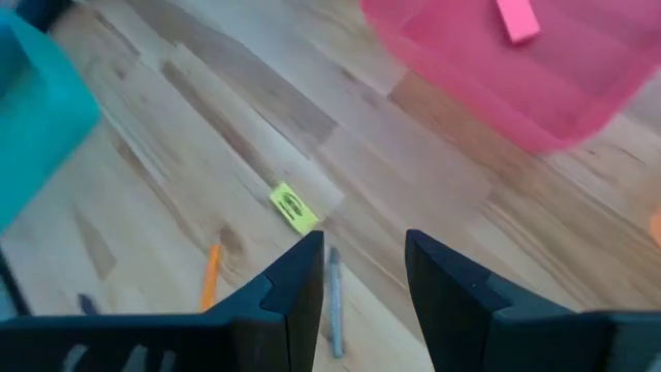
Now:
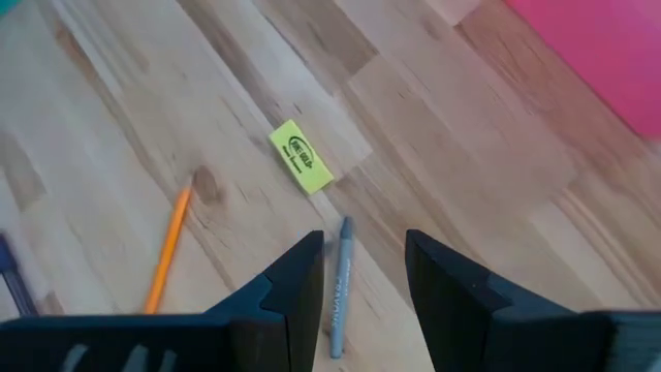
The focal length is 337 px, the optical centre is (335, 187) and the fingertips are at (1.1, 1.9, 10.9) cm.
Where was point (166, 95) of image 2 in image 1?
[196, 178]
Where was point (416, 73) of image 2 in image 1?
[366, 134]
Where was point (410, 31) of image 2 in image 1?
[357, 105]
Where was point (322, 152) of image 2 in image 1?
[308, 202]
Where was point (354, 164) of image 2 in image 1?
[332, 208]
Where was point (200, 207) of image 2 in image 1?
[227, 256]
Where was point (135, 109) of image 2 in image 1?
[175, 192]
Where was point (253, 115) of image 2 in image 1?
[257, 183]
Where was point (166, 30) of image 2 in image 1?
[191, 133]
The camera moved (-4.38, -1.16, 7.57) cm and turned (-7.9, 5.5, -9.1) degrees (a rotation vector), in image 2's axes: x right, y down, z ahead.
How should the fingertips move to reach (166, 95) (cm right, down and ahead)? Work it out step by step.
In image 1: (196, 178)
Lens distortion: small
With the camera's turn undone = (196, 178) rotated by (7.9, -5.5, 9.1) degrees = (161, 104)
Disparity in y = 104 − 95 = 9 px, too small to triangulate
Estimated depth ≈ 25.6 cm
Right of the camera ≈ -13.0 cm
Down from the camera ≈ -7.0 cm
Offset = (right, down, depth) − fingertips = (-13.0, -7.0, 25.6) − (1.1, 1.9, 10.9) = (-14.1, -8.9, 14.7) cm
Between the fingers? no
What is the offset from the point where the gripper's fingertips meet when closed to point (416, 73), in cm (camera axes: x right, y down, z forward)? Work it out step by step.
In image 1: (366, 134)
Lens distortion: small
With the camera's turn undone = (366, 134) rotated by (7.9, -5.5, 9.1) degrees = (346, 89)
Disparity in x = 346 − 416 = -70 px
Pixels from centre = 346 − 335 = 11 px
Depth = (focal length × move right − pixels from centre × move ahead) / disparity = (337 × (-4.38) − 11 × 7.57) / (-70) = (-1476.06 − 83.27) / (-70) = -1559.33 / (-70) = 22.3 cm
Right of the camera = (x − centre x) × depth / focal length = (416 − 335) × 22.3 / 337 = 5.4 cm
Down from the camera = (y − centre y) × depth / focal length = (73 − 187) × 22.3 / 337 = -7.5 cm
Offset = (right, down, depth) − fingertips = (5.4, -7.5, 22.3) − (1.1, 1.9, 10.9) = (4.3, -9.4, 11.4) cm
Between the fingers? no
